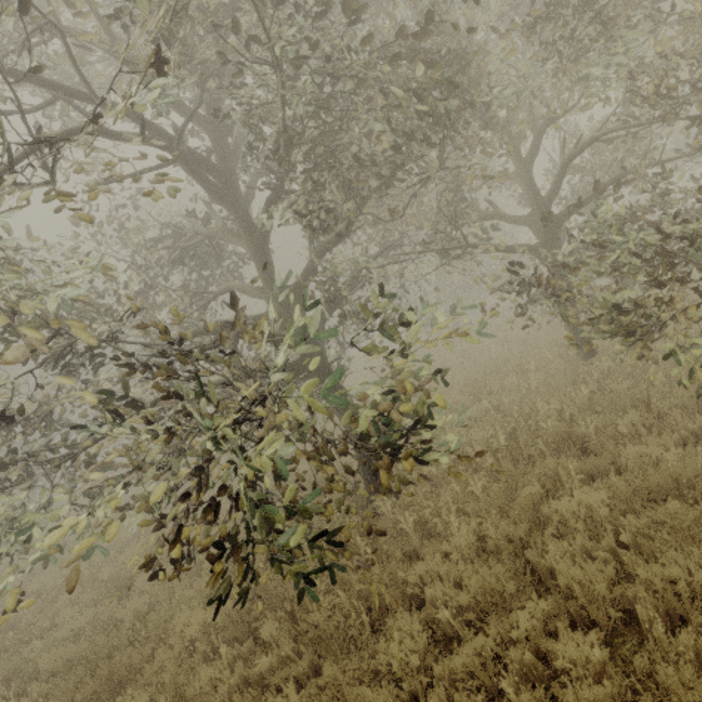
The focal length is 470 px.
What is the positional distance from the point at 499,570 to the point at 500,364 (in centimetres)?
974

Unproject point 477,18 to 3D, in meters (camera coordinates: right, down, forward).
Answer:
(2.05, -5.39, 7.11)

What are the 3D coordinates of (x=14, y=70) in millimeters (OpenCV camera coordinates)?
(-4276, -3620, 6285)

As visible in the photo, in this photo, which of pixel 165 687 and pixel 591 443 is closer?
pixel 165 687

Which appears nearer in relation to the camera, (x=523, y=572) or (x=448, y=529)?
(x=523, y=572)

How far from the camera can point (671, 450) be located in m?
5.84

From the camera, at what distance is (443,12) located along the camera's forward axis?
25.3 feet

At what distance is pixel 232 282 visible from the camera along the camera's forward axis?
33.0 feet

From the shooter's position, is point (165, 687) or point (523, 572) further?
point (165, 687)

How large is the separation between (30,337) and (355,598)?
4622 mm

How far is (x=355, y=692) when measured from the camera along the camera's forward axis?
4.69 metres

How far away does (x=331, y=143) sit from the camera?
7.30 metres

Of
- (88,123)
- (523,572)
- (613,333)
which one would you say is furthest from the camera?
(613,333)

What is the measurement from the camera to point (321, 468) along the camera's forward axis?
3.79m

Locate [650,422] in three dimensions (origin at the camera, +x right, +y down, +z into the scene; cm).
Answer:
(453, 106, 683)

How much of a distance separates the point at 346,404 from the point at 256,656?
490cm

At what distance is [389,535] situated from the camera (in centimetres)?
736

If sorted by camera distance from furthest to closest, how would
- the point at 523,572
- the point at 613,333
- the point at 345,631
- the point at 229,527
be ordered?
the point at 229,527 > the point at 613,333 > the point at 345,631 > the point at 523,572

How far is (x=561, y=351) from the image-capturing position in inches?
516

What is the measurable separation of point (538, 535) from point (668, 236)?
412cm

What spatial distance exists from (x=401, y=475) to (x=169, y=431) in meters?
2.14

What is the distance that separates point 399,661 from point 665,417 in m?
5.13
